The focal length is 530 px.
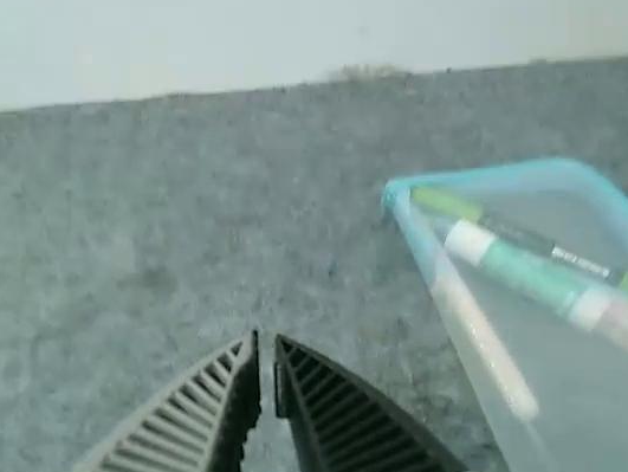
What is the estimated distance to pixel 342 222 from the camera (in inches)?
12.87

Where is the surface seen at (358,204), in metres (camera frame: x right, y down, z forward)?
(0.029, -0.020, 0.339)

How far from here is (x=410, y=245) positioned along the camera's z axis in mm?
307

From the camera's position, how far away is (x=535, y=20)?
0.441 metres

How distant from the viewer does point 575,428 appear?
8.60 inches

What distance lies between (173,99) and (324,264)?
240mm

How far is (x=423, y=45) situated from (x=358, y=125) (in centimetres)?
10.2

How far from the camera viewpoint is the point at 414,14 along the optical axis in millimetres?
433

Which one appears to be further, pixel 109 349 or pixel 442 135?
pixel 442 135

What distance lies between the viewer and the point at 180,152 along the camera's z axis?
1.310ft

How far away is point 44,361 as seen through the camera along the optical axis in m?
0.262

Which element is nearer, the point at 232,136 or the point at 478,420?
the point at 478,420

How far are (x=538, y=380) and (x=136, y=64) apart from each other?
15.03 inches

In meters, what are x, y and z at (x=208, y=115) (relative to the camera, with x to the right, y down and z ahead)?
(-0.085, -0.098, 0.437)

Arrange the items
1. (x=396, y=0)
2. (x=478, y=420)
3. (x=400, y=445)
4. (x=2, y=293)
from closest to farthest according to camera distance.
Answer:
(x=400, y=445) < (x=478, y=420) < (x=2, y=293) < (x=396, y=0)

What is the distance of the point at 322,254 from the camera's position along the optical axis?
30.8cm

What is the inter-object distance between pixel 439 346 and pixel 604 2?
1.137 ft
